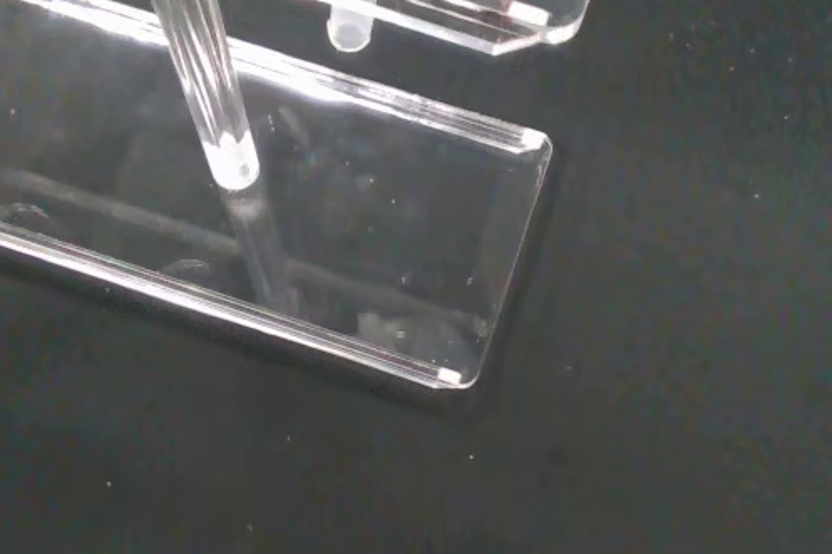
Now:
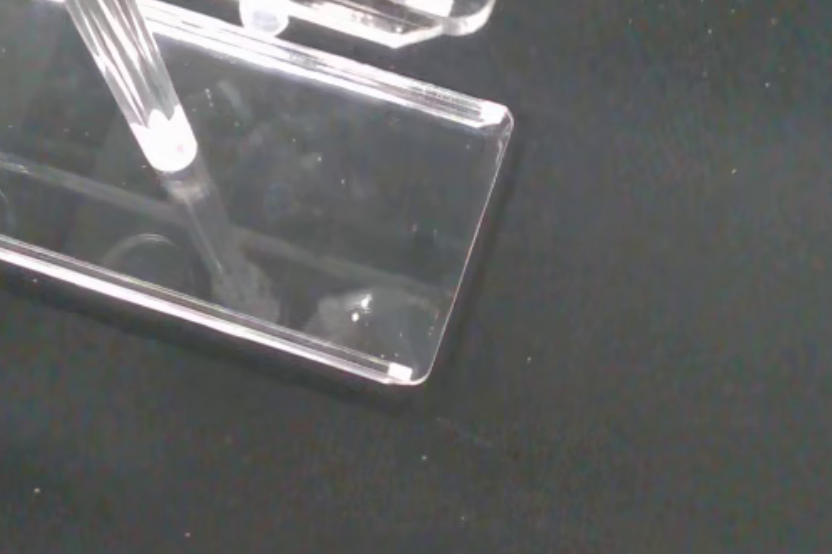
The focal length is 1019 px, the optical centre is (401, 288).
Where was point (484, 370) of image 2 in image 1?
[527, 377]
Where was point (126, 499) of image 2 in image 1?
[192, 493]
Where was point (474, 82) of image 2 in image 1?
[516, 112]
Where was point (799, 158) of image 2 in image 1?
[817, 184]
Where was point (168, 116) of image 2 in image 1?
[237, 137]
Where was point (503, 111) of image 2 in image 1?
[542, 137]
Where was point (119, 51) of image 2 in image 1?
[201, 72]
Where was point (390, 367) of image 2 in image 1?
[440, 372]
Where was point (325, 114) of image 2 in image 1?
[376, 140]
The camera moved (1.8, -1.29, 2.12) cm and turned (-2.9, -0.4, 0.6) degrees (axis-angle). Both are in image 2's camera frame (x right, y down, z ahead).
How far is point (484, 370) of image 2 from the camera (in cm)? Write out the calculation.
Match in image 1: (527, 377)
Lens distortion: small
With the camera's turn undone = (527, 377) rotated by (2.9, 0.4, -0.6) degrees = (534, 324)
Disparity in x = 534 - 484 = 50 px
Pixels from centre = 534 - 401 = 133 px
Depth = (focal length * move right - pixels from centre * move ahead) / disparity = (1019 * 1.8 - 133 * 2.12) / 50 = (1834.2 - 281.96) / 50 = 1552.24 / 50 = 31.0 cm
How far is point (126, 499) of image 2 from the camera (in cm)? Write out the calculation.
Match in image 1: (192, 493)
Lens distortion: small
With the camera's turn undone = (192, 493) rotated by (2.9, 0.4, -0.6) degrees = (203, 442)
Disparity in x = 203 - 126 = 77 px
Pixels from centre = 203 - 401 = -198 px
Depth = (focal length * move right - pixels from centre * move ahead) / disparity = (1019 * 1.8 - (-198) * 2.12) / 77 = (1834.2 - (-419.76)) / 77 = 2253.96 / 77 = 29.3 cm
